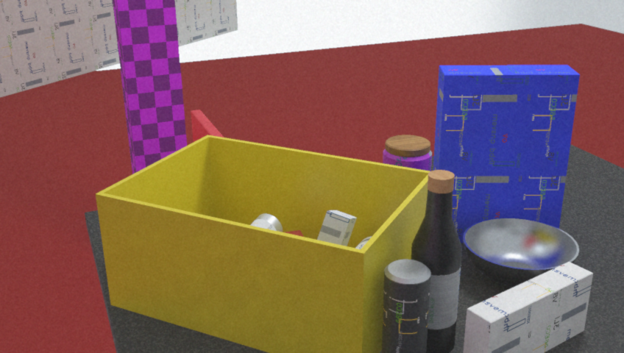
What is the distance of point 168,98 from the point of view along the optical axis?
2.276m

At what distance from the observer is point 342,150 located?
3.624 meters

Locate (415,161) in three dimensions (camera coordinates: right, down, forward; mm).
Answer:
(177, -26, 1221)

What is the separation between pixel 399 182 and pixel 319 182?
129 millimetres

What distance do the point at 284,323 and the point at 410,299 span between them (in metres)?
0.163

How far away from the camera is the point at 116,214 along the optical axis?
3.045 ft

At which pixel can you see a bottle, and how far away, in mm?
(440, 261), 830 mm

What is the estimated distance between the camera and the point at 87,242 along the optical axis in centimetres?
272.1

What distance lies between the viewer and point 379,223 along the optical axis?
3.453ft

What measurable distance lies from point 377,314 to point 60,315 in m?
1.681

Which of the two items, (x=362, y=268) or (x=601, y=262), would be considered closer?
(x=362, y=268)

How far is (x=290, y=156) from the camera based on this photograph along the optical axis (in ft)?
3.548

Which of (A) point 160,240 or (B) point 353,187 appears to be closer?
(A) point 160,240

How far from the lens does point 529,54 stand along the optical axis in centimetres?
558.9

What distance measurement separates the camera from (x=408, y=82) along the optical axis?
4831 millimetres

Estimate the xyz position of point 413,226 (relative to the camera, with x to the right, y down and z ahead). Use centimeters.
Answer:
(13.4, 6.6, 93.6)

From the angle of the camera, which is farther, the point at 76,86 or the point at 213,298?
the point at 76,86

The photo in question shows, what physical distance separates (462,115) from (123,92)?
1.503 meters
